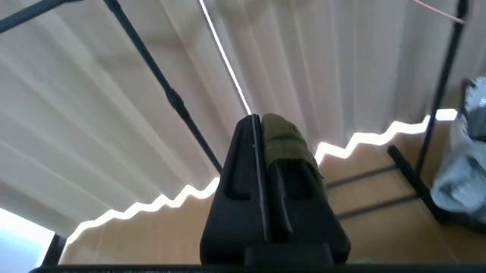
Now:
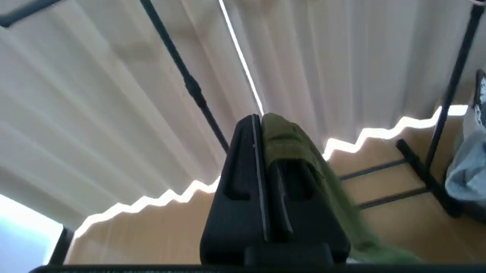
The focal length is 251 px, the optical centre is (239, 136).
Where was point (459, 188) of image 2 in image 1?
[446, 199]
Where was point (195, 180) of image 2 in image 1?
[187, 186]
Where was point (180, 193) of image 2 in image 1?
[172, 198]
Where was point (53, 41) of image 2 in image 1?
[36, 51]
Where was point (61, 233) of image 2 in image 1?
[53, 240]
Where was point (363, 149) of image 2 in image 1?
[354, 154]
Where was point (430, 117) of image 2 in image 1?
[421, 121]
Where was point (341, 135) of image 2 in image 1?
[332, 140]
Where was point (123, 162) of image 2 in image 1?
[113, 169]
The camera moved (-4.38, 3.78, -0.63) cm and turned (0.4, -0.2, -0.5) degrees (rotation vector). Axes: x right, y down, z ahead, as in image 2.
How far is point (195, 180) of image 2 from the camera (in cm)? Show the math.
Match in image 1: (187, 186)
Lens distortion: small
Corrected for the turn = (187, 186) rotated by (-0.4, 0.2, 0.5) degrees = (187, 187)
Shift in x = 187 − 195 = -8 px, too small to triangulate
Estimated depth ≈ 144.1 cm
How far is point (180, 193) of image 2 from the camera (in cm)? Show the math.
Match in image 1: (172, 198)
Lens distortion: small
Corrected for the turn = (172, 198) rotated by (-0.4, 0.2, 0.5) degrees = (172, 199)
Shift in x = 172 − 180 = -8 px, too small to triangulate
Estimated depth ≈ 151.7 cm
